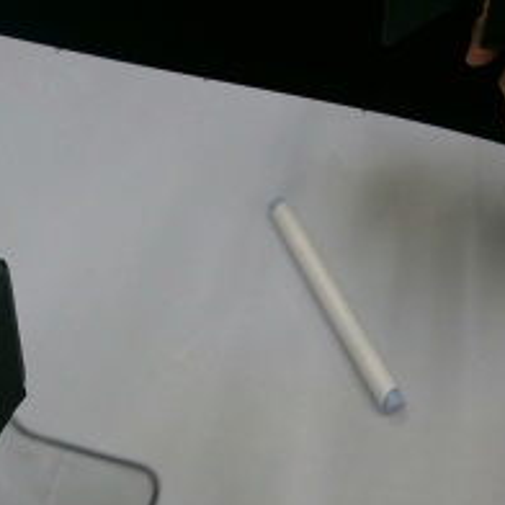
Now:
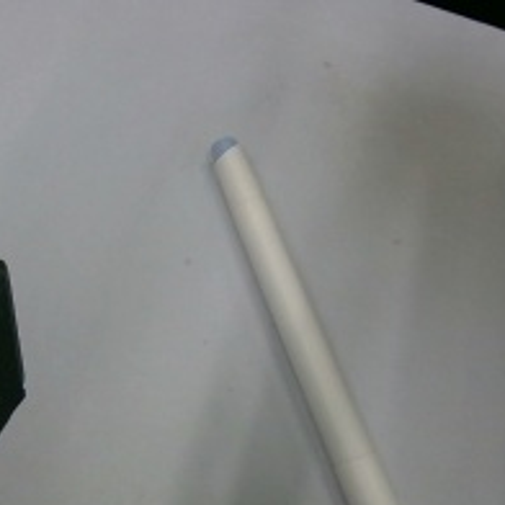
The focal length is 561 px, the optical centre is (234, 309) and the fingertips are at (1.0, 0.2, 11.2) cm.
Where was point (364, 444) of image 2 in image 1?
[371, 348]
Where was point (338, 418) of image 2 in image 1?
[355, 337]
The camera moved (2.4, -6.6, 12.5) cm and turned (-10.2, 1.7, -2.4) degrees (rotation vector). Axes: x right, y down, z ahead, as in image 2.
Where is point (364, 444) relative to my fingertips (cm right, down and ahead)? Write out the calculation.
Match in image 1: (371, 348)
Lens distortion: small
With the camera's turn undone = (371, 348) rotated by (10.2, -1.7, 2.4) degrees = (354, 253)
Shift in y = 253 - 444 = -191 px
Pixels from centre = 253 - 309 = -56 px
Depth = (focal length * move down - pixels from centre * move ahead) / shift = (561 * (-6.6) - (-56) * 12.5) / (-191) = (-3702.6 - (-700)) / (-191) = -3002.6 / (-191) = 15.7 cm
Right of the camera = (x - centre x) * depth / focal length = (364 - 234) * 15.7 / 561 = 3.6 cm
Down from the camera = (y - centre y) * depth / focal length = (444 - 309) * 15.7 / 561 = 3.8 cm
Offset = (right, down, depth) - fingertips = (3.6, 3.8, 15.7) - (1.0, 0.2, 11.2) = (2.6, 3.6, 4.5) cm
Between the fingers? no
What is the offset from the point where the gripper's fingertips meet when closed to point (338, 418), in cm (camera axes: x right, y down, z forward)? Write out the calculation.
Match in image 1: (355, 337)
Lens distortion: small
With the camera's turn undone = (355, 337) rotated by (10.2, -1.7, 2.4) degrees = (339, 242)
Shift in y = 242 - 418 = -176 px
Pixels from centre = 242 - 309 = -67 px
Depth = (focal length * move down - pixels from centre * move ahead) / shift = (561 * (-6.6) - (-67) * 12.5) / (-176) = (-3702.6 - (-837.5)) / (-176) = -2865.1 / (-176) = 16.3 cm
Right of the camera = (x - centre x) * depth / focal length = (338 - 234) * 16.3 / 561 = 3.0 cm
Down from the camera = (y - centre y) * depth / focal length = (418 - 309) * 16.3 / 561 = 3.2 cm
Offset = (right, down, depth) - fingertips = (3.0, 3.2, 16.3) - (1.0, 0.2, 11.2) = (2.0, 3.0, 5.1) cm
Between the fingers? no
